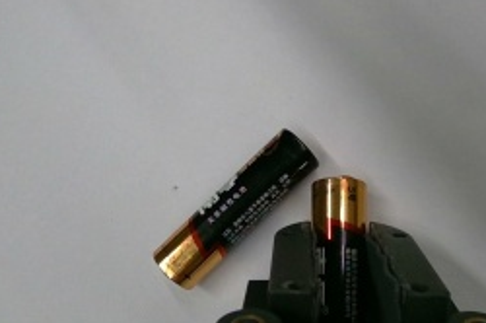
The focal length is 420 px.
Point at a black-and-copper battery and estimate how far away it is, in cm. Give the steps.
Position in the image: (189, 253)
Endpoints: (167, 276), (302, 142)
Size in pixels = √((302 - 167)² + (276 - 142)²) = 190 px
Physical size ≈ 4.9 cm
Distance = focal length · physical size / size in pixels = 420 · 4.9 / 190 = 10.8 cm
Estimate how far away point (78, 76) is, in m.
0.14
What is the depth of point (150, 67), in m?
0.14
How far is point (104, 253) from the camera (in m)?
0.12
